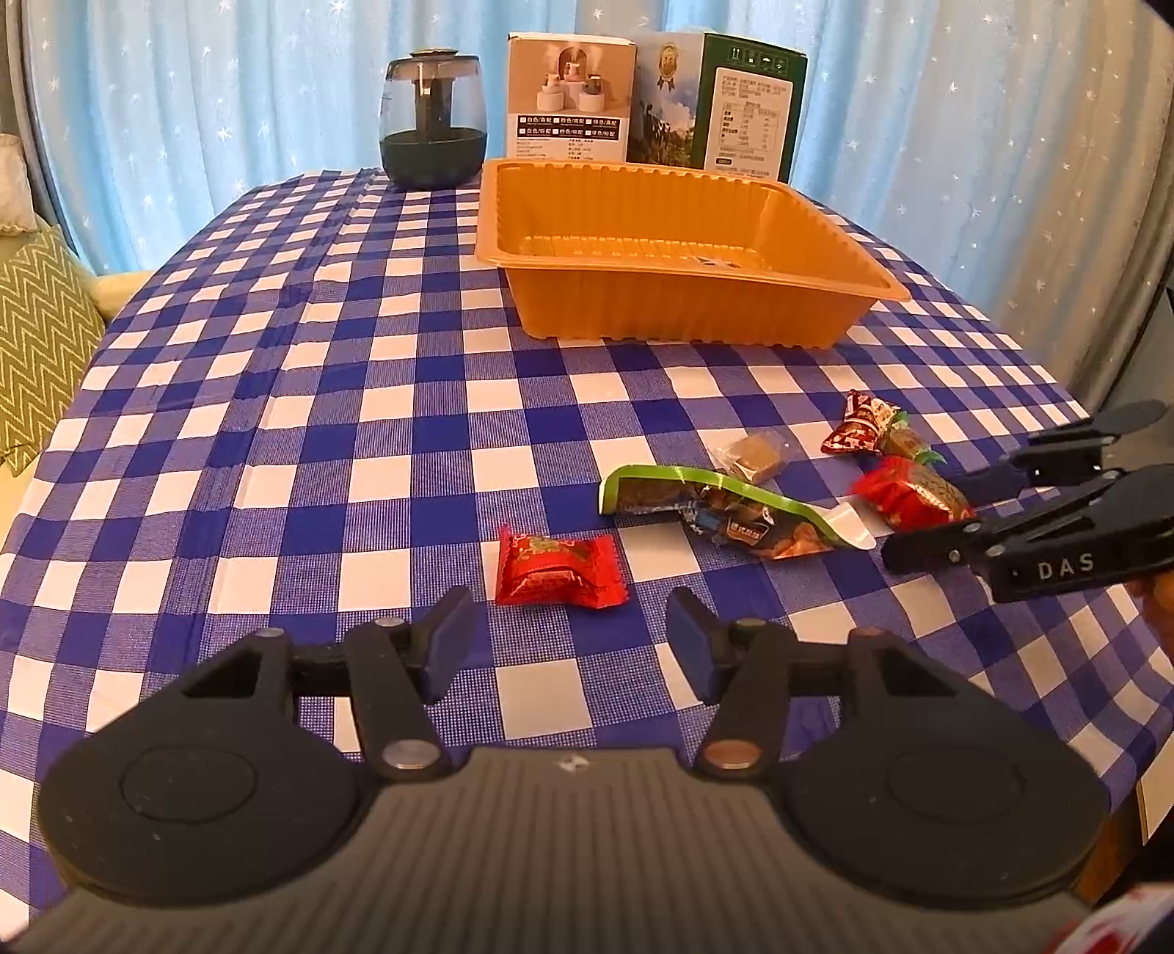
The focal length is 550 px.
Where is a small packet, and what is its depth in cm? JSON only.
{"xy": [558, 569], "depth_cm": 18.9}
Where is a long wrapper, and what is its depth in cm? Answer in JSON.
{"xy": [720, 507], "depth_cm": 20.5}
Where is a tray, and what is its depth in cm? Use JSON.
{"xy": [683, 250], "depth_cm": 44.2}
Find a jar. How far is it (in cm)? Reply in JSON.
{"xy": [434, 118], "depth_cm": 52.5}
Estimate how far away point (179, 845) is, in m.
0.036
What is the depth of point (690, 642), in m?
0.110
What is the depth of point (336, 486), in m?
0.232
